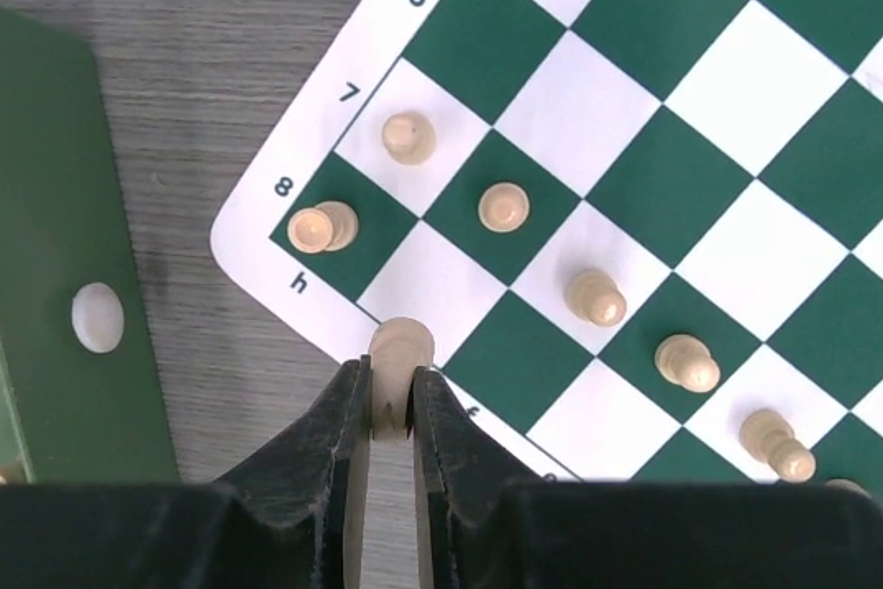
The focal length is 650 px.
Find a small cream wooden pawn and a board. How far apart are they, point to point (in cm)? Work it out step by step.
Small cream wooden pawn: at (767, 435), depth ≈ 20.0 cm
Board: at (698, 86), depth ≈ 19.3 cm
Offset in the image plane ≈ 11.0 cm
Depth offset = 20.0 - 19.3 = 0.7 cm
Total distance = √(offset in the image plane² + depth offset²) = √(11.0² + 0.7²) = 11.0 cm
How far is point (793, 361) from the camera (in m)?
0.204
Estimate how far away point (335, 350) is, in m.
0.223
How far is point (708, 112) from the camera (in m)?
0.194
